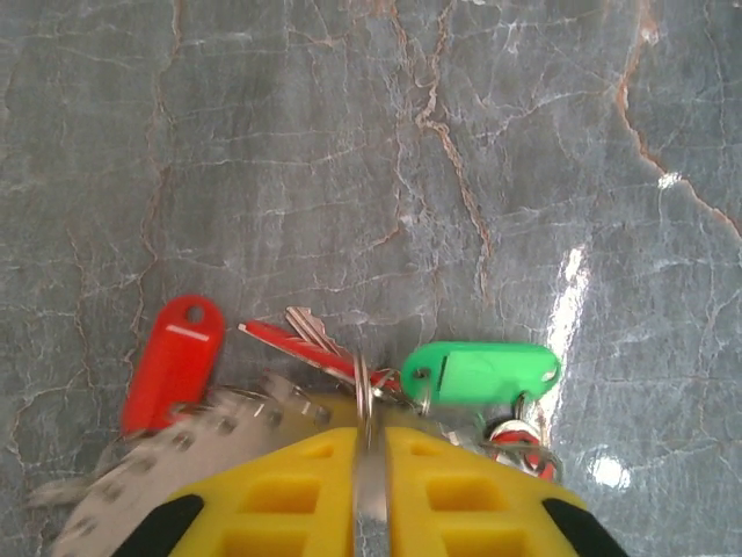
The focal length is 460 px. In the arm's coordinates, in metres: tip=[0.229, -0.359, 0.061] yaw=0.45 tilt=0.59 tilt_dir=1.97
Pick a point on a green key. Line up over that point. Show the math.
Green key: pixel (485, 371)
Where the gripper would land: (369, 421)
Gap right in the picture ≈ 0.035 m
Gap up in the picture ≈ 0.012 m
Picture right, in the arm's axes = (cos(yaw), sin(yaw)) = (cos(0.45), sin(0.45)) = (0.900, 0.435)
Picture up, in the arm's axes = (-sin(yaw), cos(yaw)) = (-0.435, 0.900)
Move = gap right * picture right + gap up * picture up = 0.035 * (0.900, 0.435) + 0.012 * (-0.435, 0.900) = (0.026, 0.026) m
New position = tip + move = (0.229, -0.359) + (0.026, 0.026) = (0.255, -0.333) m
Distance to move = sqrt(0.026^2 + 0.026^2) = 0.037 m
Lined up to begin with (within 0.02 m)? 0.037 >= 0.02, so no
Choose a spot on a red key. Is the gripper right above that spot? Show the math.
Red key: pixel (174, 362)
Where the gripper would land: (369, 421)
Gap right in the picture ≈ -0.057 m
Gap up in the picture ≈ 0.016 m
Picture right, in the arm's axes = (cos(yaw), sin(yaw)) = (cos(0.45), sin(0.45)) = (0.900, 0.435)
Picture up, in the arm's axes = (-sin(yaw), cos(yaw)) = (-0.435, 0.900)
Move = gap right * picture right + gap up * picture up = -0.057 * (0.900, 0.435) + 0.016 * (-0.435, 0.900) = (-0.058, -0.010) m
New position = tip + move = (0.229, -0.359) + (-0.058, -0.010) = (0.171, -0.369) m
Distance to move = sqrt((-0.058)^2 + (-0.010)^2) = 0.059 m
Lined up (within 0.02 m)? 0.059 >= 0.02, so no
